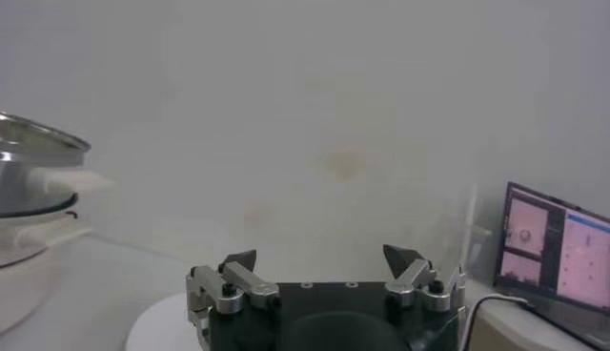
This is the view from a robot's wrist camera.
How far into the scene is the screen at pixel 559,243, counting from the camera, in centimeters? ~75.7cm
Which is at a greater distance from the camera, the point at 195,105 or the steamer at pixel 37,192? the point at 195,105
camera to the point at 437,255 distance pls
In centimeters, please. ~77.7cm
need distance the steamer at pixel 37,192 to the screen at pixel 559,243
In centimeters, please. ~100.4cm
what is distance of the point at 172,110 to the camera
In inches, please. ~26.4in
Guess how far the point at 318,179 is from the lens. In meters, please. ~0.728m
